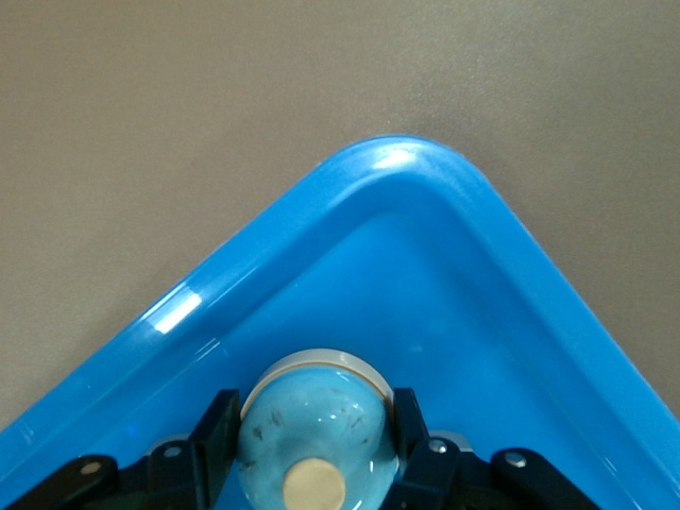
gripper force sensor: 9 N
How far into the scene is the spot at [275, 67], counting from the camera (centimetres)? Digits only. 16.3
What is the depth value of the spot at [483, 329] (centimetres)? Digits only. 16.3
Range to the spot at [579, 232] (centimetres)? Digits only. 16.2
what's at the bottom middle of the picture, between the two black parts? it's a rounded light blue object with dark marks, a cream rim and a cream circle on it.
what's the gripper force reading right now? 9 N
Would you say the spot at [663, 211] or the point @ [310, 426] is farther from the camera? spot at [663, 211]
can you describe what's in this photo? a black gripper is around a rounded light blue and cream object over a glossy blue tray on a plain brownish-grey surface.
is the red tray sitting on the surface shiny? the tray is shiny, but it's blue, not red.
